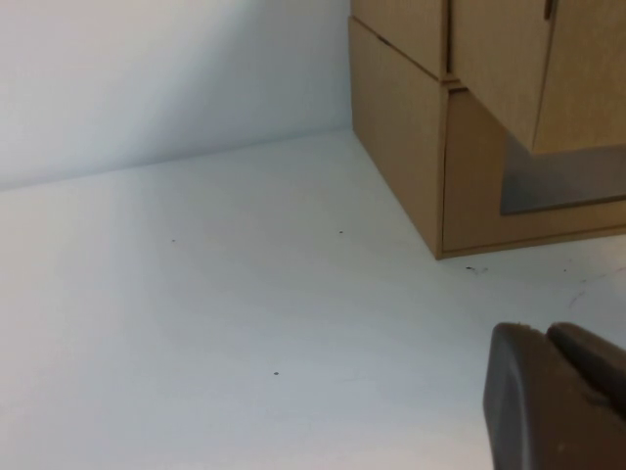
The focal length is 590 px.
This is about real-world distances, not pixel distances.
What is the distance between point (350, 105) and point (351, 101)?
0.035 ft

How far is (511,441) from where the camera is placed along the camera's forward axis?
0.100 m

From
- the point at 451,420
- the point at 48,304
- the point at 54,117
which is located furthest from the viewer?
the point at 54,117

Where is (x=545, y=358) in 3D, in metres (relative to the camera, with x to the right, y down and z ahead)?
(0.039, 0.019, 0.099)

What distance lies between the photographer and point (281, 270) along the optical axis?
41.4cm

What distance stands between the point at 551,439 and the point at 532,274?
332mm

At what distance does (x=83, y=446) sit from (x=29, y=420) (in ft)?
0.128

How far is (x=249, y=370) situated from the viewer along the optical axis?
1.086ft

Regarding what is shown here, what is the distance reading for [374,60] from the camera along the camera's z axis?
49.1 cm

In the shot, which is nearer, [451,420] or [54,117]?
[451,420]

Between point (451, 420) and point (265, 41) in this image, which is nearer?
point (451, 420)

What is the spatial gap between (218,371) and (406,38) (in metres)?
0.249

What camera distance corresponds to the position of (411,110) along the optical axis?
0.413m

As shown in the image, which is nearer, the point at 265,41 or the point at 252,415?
the point at 252,415

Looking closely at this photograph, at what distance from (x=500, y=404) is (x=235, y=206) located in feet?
1.369

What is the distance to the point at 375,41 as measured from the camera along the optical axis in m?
0.479

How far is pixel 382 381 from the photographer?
1.035 feet

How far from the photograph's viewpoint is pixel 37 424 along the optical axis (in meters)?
0.309

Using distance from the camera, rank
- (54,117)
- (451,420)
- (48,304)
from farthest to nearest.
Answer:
(54,117)
(48,304)
(451,420)

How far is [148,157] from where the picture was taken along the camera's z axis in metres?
0.594

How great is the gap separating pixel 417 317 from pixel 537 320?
68mm

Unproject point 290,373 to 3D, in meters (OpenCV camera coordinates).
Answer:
(-0.009, 0.072, 0.326)

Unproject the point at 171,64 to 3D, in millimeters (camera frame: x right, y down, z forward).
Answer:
(-125, -166, 555)
